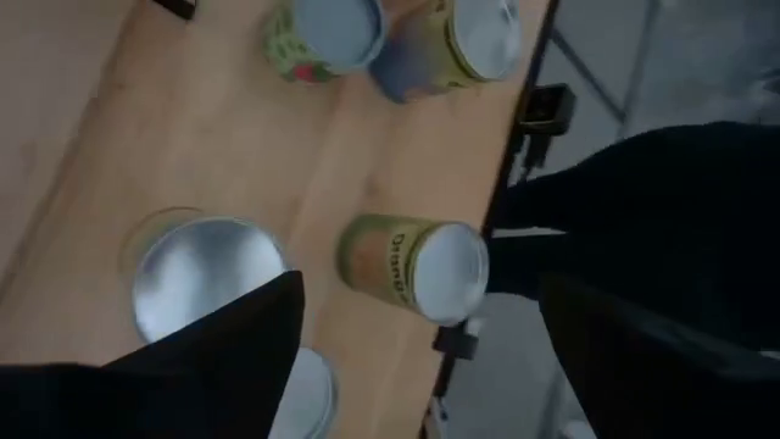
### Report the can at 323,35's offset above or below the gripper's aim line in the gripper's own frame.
It's 8.1cm up.

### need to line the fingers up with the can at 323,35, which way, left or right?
Hmm, left.

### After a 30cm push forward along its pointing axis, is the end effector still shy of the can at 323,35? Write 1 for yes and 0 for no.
0

